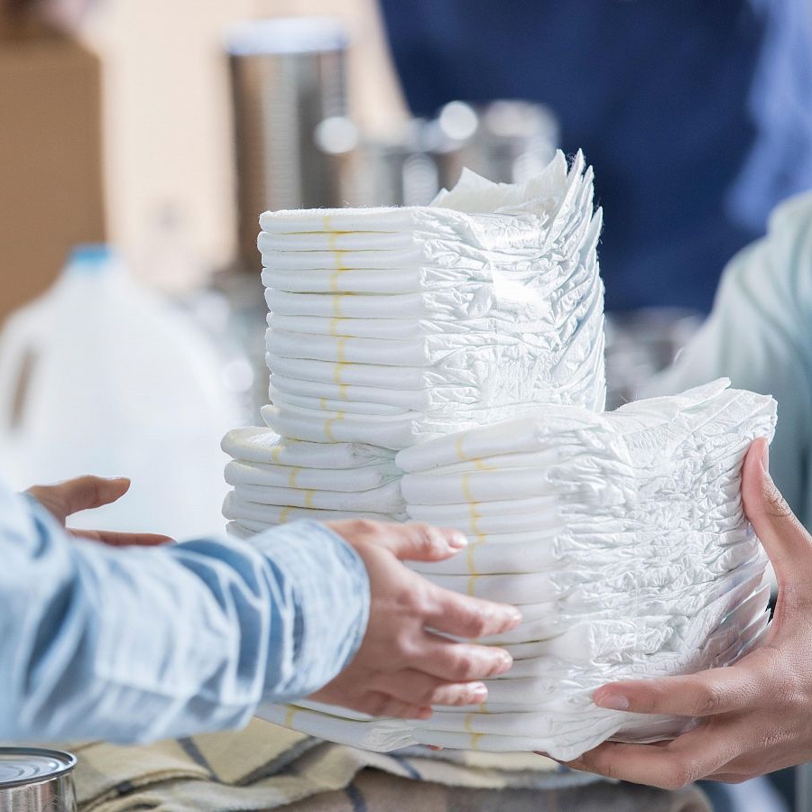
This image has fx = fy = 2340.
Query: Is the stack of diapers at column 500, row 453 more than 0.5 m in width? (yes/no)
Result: no
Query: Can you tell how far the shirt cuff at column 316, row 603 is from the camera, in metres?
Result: 1.28 m
